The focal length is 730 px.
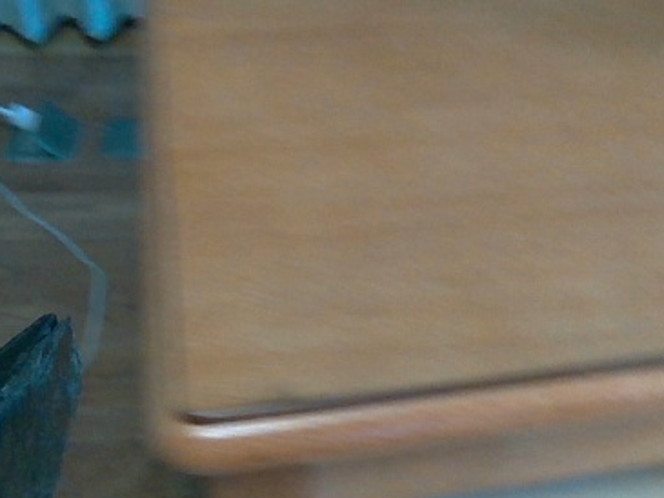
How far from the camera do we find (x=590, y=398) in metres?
0.282

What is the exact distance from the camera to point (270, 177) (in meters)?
0.353

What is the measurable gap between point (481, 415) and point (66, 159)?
3.631 ft

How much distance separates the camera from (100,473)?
0.797 metres

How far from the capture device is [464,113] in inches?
16.36

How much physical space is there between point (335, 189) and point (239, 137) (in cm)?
6.6

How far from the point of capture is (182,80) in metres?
0.421

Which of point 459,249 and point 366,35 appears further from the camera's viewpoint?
point 366,35

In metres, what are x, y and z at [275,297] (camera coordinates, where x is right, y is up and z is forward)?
(-0.023, -0.019, 0.294)

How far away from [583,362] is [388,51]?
0.261m

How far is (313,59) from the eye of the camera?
457mm

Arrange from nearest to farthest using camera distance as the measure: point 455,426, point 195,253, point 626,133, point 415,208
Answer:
point 455,426, point 195,253, point 415,208, point 626,133

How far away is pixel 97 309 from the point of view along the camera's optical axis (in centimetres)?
97.1

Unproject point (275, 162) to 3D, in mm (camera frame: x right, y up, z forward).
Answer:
(-28, 44, 363)

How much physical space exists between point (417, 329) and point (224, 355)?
0.075 metres

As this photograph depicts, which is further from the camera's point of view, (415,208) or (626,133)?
(626,133)

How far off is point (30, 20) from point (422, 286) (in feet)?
4.608

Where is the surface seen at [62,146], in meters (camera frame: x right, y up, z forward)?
(-0.477, 0.182, 1.254)

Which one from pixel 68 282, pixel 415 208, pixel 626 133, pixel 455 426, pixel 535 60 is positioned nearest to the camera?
pixel 455 426

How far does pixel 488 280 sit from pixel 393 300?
43mm

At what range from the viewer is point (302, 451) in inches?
10.27

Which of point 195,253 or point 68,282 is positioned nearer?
point 195,253

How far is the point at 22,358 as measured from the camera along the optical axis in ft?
0.278
